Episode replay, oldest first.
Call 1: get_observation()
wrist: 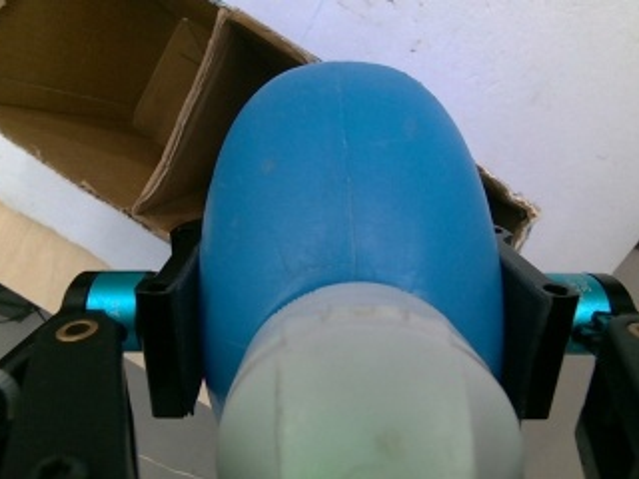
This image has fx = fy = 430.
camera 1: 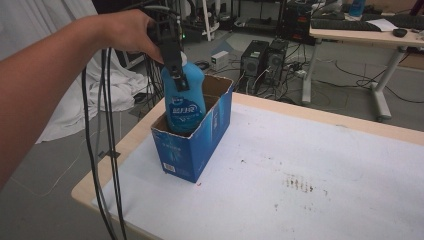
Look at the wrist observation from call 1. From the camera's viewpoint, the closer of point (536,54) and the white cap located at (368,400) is the white cap located at (368,400).
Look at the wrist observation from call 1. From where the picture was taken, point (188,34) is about 32.8 cm away.
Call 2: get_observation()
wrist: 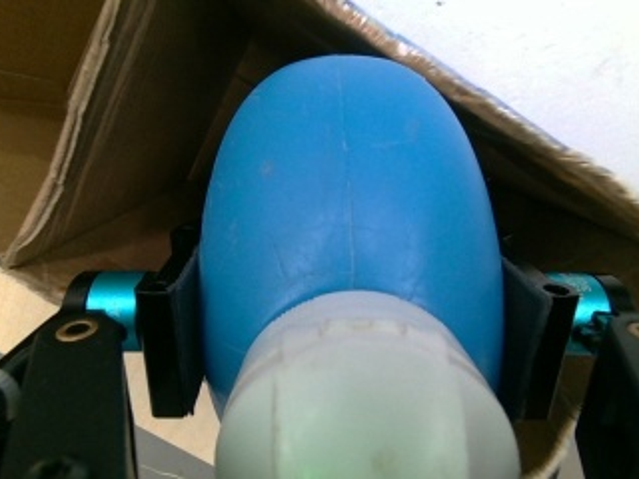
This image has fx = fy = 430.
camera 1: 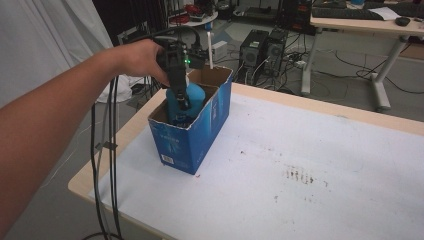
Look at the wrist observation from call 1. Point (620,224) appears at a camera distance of 33.8 cm.
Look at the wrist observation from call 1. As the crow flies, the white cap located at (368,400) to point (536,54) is 34.0 cm.
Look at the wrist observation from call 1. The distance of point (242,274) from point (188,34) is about 30.9 cm.
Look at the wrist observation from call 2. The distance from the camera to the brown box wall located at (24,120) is 19.9 cm.
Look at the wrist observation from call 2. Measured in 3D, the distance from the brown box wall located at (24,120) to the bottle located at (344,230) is 19.8 cm.
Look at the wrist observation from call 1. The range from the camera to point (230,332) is 8.1 cm.
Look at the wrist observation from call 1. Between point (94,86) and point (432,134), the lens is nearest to point (432,134).
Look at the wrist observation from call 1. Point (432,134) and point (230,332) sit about 5.7 cm from each other.
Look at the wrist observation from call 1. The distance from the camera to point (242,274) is 8.1 cm.
